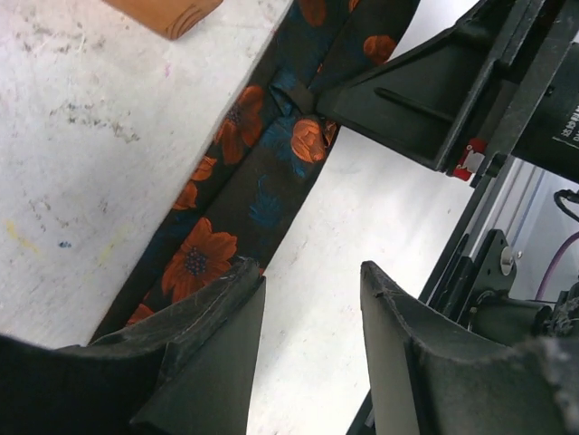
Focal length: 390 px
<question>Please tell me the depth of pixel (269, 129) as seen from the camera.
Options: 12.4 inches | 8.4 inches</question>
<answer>8.4 inches</answer>
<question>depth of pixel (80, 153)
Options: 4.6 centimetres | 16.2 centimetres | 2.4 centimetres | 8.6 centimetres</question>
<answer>16.2 centimetres</answer>
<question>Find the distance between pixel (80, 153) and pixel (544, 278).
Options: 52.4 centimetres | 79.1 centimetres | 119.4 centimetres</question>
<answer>52.4 centimetres</answer>
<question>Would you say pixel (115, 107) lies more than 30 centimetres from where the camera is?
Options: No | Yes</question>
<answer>No</answer>
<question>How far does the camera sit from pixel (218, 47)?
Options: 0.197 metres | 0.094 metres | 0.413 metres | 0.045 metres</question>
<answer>0.197 metres</answer>
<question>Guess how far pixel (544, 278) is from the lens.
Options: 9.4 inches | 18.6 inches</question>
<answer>18.6 inches</answer>
